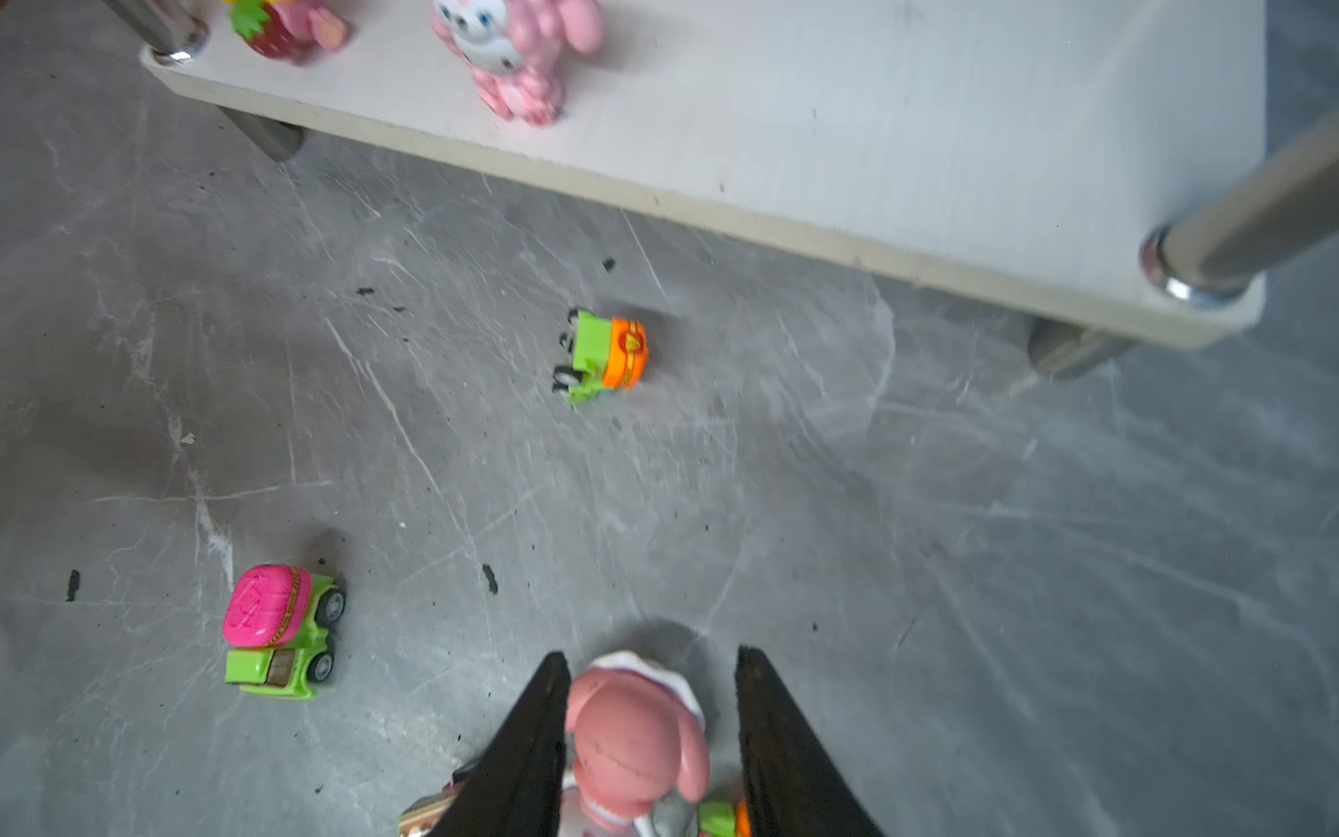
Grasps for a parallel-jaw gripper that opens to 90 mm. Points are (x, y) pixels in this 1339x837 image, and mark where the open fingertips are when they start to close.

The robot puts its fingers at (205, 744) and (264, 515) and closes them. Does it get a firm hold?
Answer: No

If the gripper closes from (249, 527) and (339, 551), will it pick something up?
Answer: No

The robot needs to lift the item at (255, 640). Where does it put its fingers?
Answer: [[262, 707], [300, 547]]

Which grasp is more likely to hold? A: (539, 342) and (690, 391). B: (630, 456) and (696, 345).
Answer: A

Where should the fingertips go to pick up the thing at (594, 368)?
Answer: [[575, 443], [628, 304]]

